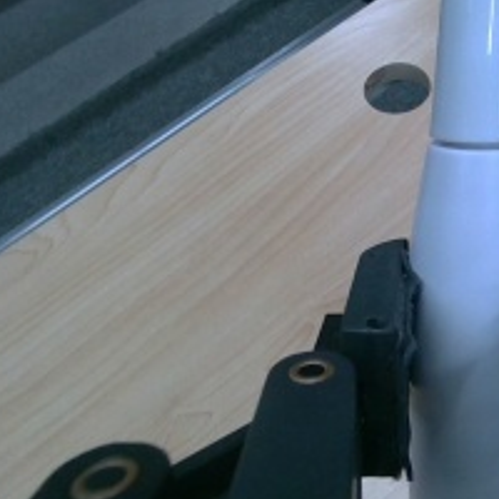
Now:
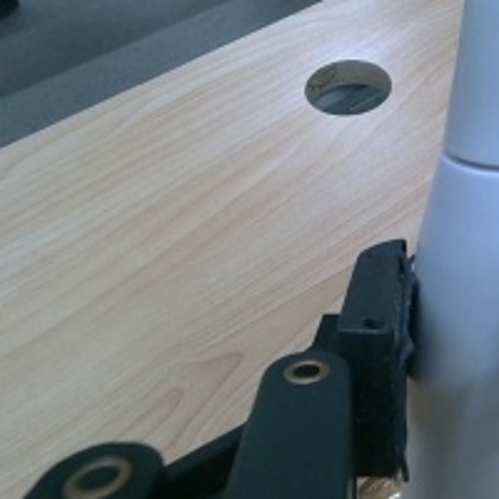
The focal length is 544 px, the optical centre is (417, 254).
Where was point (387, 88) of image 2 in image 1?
[426, 85]
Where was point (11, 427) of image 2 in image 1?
[209, 351]
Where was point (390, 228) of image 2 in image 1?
hidden
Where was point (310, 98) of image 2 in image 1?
[368, 97]
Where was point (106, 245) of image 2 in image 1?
[240, 226]
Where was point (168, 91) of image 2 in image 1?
[258, 98]
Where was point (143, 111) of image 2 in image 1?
[243, 116]
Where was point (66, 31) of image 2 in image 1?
out of view
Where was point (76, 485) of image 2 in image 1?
on the gripper
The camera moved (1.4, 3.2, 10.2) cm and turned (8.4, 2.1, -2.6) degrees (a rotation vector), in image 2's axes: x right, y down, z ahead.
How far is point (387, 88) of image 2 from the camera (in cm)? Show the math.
Same point in image 1: (426, 85)
Lens distortion: small
Corrected for the turn = (426, 85) rotated by (-8.4, -2.1, 2.6) degrees = (412, 169)
Disparity in y = 169 - 88 = 81 px
Pixels from centre = 169 - 254 = -85 px
Depth = (focal length * move down - pixels from centre * move ahead) / disparity = (544 * 3.2 - (-85) * 10.2) / 81 = (1740.8 - (-867)) / 81 = 2607.8 / 81 = 32.2 cm
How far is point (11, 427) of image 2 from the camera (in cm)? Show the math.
Same point in image 1: (209, 351)
Lens distortion: too large to triangulate
Estimated depth: about 20.1 cm
